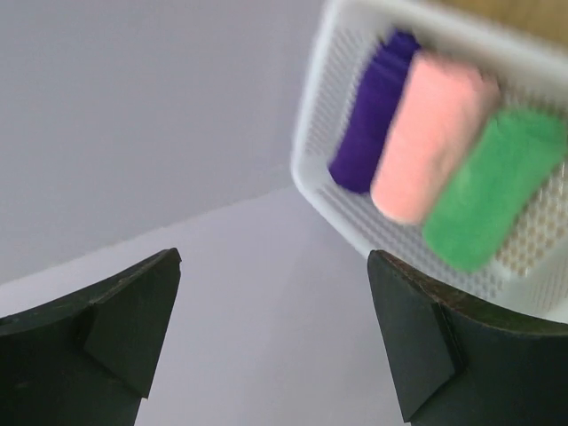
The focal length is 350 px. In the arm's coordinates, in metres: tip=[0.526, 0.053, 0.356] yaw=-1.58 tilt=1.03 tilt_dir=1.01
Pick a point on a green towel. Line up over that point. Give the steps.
Green towel: at (521, 145)
Where the gripper would land: (536, 161)
Gap right in the image ≈ -0.012 m
Gap up in the image ≈ 0.011 m
Image right, in the arm's axes = (cos(yaw), sin(yaw)) = (cos(-1.58), sin(-1.58)) = (-0.009, -1.000)
Image up, in the arm's axes = (-sin(yaw), cos(yaw)) = (1.000, -0.009)
Move = gap right × image right + gap up × image up = -0.012 × (-0.009, -1.000) + 0.011 × (1.000, -0.009) = (0.011, 0.012) m
Goal = tip + move = (0.526, 0.053) + (0.011, 0.012) = (0.537, 0.065) m
Distance to move = √(0.011² + 0.012²) = 0.016 m
Lined up before moving (within 0.02 m)? 0.016 < 0.02, so yes
